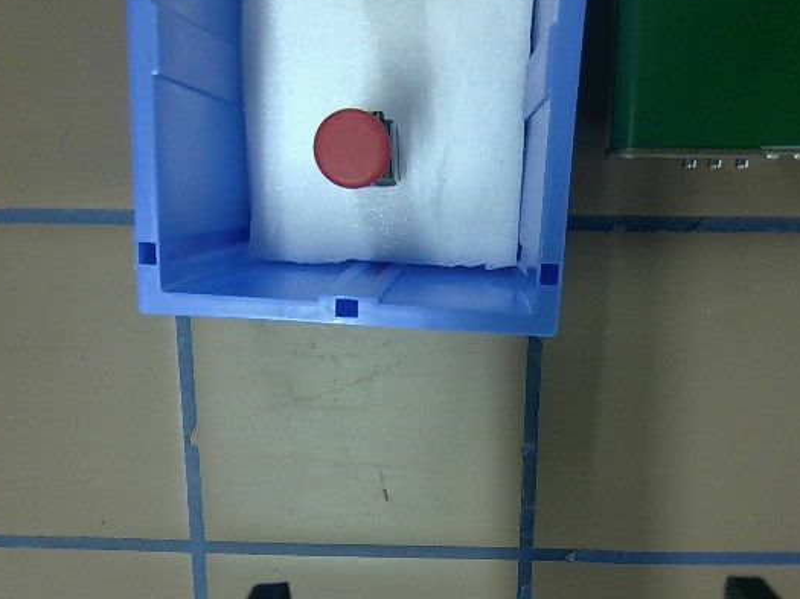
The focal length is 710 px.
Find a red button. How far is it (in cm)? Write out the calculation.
Location: (352, 147)
Edges: (355, 108), (355, 188)
Apparent size = 188 - 108 = 80 px
Real size ≈ 3.7 cm
Distance from the camera = focal length * real size / apparent size = 710 * 3.7 / 80 = 32.8 cm
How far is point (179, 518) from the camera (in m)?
0.513
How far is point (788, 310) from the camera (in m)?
0.469
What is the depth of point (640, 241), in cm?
46.1
